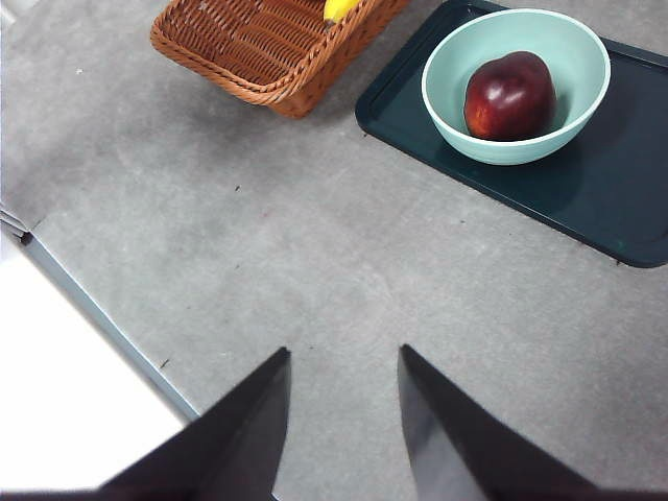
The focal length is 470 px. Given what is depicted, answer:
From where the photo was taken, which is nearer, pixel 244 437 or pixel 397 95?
pixel 244 437

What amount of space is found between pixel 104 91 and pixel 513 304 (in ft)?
1.578

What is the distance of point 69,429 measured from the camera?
357mm

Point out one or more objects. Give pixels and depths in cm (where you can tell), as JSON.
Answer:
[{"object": "plum", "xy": [510, 96], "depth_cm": 31.2}, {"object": "teal bowl", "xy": [451, 127]}, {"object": "dark tray", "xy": [616, 214], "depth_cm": 31.5}]

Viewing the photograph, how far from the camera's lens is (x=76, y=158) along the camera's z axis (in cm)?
48.9

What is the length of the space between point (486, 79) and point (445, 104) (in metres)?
0.043

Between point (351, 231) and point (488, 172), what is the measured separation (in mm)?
113

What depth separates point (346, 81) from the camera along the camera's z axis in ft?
1.432

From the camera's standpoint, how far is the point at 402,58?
16.73 inches

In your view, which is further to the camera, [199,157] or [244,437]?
[199,157]

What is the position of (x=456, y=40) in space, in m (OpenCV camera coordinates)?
(0.085, -0.156, 0.352)

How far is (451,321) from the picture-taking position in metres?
0.318

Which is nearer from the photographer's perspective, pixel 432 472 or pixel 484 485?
pixel 484 485

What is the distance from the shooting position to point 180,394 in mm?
347

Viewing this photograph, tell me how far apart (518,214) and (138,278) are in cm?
31.0

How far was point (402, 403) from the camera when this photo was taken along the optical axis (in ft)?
0.366

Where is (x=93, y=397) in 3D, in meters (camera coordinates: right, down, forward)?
(-0.191, 0.114, 0.364)

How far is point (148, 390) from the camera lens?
35.6 cm
